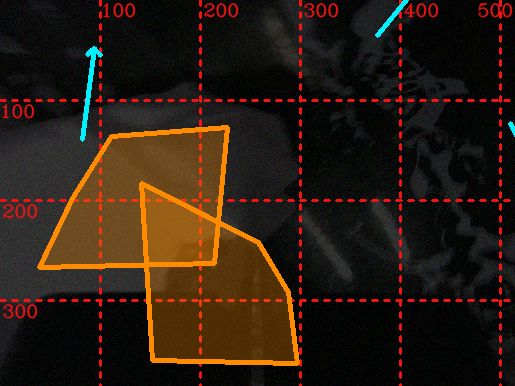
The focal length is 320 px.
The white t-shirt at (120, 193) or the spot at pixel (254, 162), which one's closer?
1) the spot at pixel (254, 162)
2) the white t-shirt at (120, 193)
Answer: 1) the spot at pixel (254, 162)
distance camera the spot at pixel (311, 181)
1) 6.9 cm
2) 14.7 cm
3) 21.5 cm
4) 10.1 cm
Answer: 2) 14.7 cm
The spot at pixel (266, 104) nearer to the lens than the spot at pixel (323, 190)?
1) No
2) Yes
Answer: 2) Yes
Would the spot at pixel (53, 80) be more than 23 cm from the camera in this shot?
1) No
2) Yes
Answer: 1) No
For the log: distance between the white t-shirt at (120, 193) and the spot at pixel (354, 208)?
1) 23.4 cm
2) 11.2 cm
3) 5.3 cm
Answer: 2) 11.2 cm
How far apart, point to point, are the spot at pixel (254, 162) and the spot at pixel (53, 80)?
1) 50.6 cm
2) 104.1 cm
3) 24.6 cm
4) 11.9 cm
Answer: 4) 11.9 cm
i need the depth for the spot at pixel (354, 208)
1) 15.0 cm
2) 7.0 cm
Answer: 1) 15.0 cm
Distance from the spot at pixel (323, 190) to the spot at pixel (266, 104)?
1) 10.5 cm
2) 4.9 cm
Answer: 2) 4.9 cm
